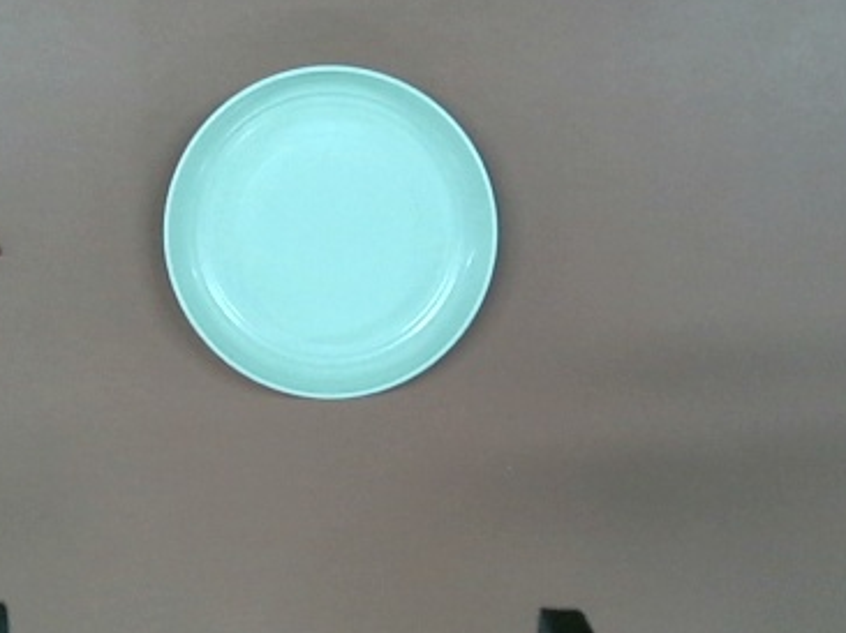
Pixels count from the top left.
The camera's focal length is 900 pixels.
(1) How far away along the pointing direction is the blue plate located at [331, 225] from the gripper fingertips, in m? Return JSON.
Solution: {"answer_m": 0.400}
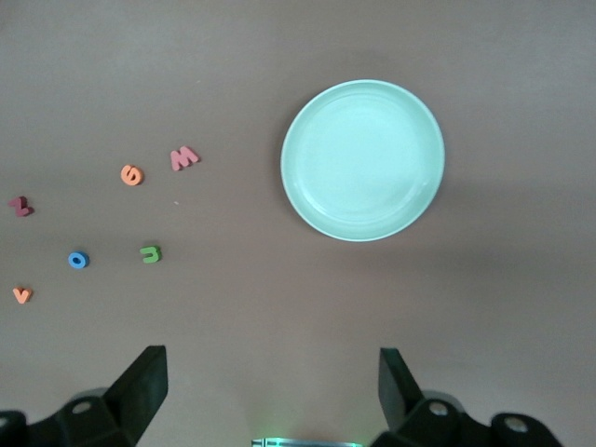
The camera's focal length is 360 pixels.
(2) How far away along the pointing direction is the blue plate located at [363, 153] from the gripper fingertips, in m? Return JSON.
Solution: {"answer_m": 0.309}
